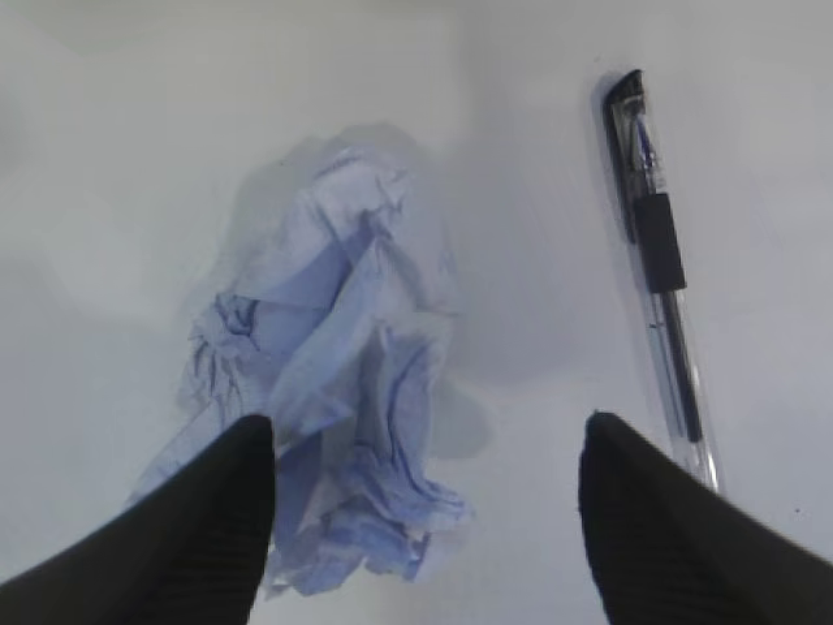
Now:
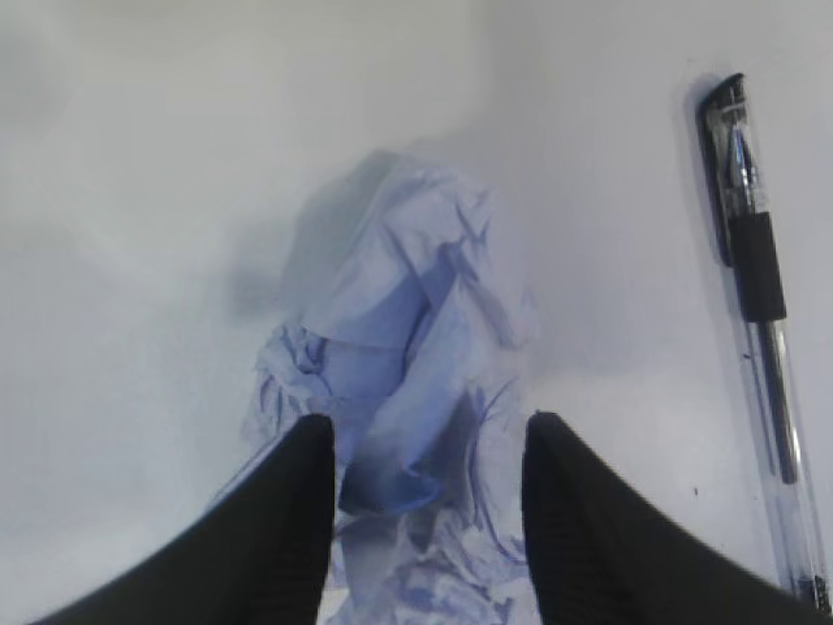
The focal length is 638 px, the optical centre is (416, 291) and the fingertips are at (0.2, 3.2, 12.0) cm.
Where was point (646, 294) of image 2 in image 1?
[561, 270]
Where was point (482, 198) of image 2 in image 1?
[401, 174]
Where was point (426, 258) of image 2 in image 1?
[347, 224]
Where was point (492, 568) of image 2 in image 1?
[407, 504]
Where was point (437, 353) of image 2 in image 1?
[351, 299]
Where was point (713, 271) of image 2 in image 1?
[622, 250]
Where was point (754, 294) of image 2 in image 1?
[656, 267]
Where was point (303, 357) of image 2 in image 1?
[234, 319]
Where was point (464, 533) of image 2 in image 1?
[380, 472]
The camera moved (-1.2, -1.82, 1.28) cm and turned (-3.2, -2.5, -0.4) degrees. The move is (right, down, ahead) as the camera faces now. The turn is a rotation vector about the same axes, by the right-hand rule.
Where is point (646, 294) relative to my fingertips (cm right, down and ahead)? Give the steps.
Match in image 1: (561, 270)
Lens distortion: small
With the camera's turn undone = (561, 270) rotated by (3.2, 2.5, 0.4) degrees = (591, 235)
Disparity in y = 235 - 294 = -59 px
Pixels from centre = 235 - 291 = -56 px
Depth = (focal length * move down - pixels from centre * move ahead) / disparity = (638 * (-1.82) - (-56) * 1.28) / (-59) = (-1161.16 - (-71.68)) / (-59) = -1089.48 / (-59) = 18.5 cm
Right of the camera = (x - centre x) * depth / focal length = (646 - 416) * 18.5 / 638 = 6.7 cm
Down from the camera = (y - centre y) * depth / focal length = (294 - 291) * 18.5 / 638 = 0.1 cm
Offset = (right, down, depth) - fingertips = (6.7, 0.1, 18.5) - (0.2, 3.2, 12.0) = (6.5, -3.1, 6.5) cm
Between the fingers? no
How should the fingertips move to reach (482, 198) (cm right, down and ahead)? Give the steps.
Match in image 1: (401, 174)
Lens distortion: small
With the camera's turn undone = (401, 174) rotated by (3.2, 2.5, 0.4) degrees = (430, 137)
Disparity in y = 137 - 198 = -61 px
Pixels from centre = 137 - 291 = -154 px
Depth = (focal length * move down - pixels from centre * move ahead) / disparity = (638 * (-1.82) - (-154) * 1.28) / (-61) = (-1161.16 - (-197.12)) / (-61) = -964.04 / (-61) = 15.8 cm
Right of the camera = (x - centre x) * depth / focal length = (482 - 416) * 15.8 / 638 = 1.6 cm
Down from the camera = (y - centre y) * depth / focal length = (198 - 291) * 15.8 / 638 = -2.3 cm
Offset = (right, down, depth) - fingertips = (1.6, -2.3, 15.8) - (0.2, 3.2, 12.0) = (1.4, -5.5, 3.8) cm
Between the fingers? no
